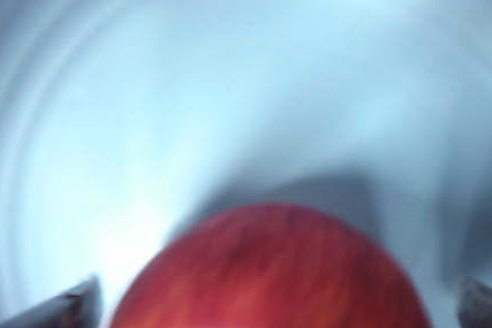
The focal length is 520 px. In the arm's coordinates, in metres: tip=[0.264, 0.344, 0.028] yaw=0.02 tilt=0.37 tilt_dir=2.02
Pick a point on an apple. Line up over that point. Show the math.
Apple: at (271, 319)
Where the gripper would land: (281, 291)
Offset right in the image ≈ 0.006 m
Offset up in the image ≈ 0.008 m (measured parallel to the ground, though from here the point appears below the landing spot)
Image right, in the arm's axes = (cos(yaw), sin(yaw)) = (cos(0.02), sin(0.02)) = (1.000, 0.020)
Image up, in the arm's axes = (-sin(yaw), cos(yaw)) = (-0.020, 1.000)
Move = offset right × image right + offset up × image up = 0.006 × (1.000, 0.020) + 0.008 × (-0.020, 1.000) = (0.006, 0.008) m
New position = tip + move = (0.264, 0.344) + (0.006, 0.008) = (0.270, 0.352) m
Length of the move = √(0.006² + 0.008²) = 0.010 m
Lined up before the move (within 0.02 m)? 0.010 < 0.02, so yes
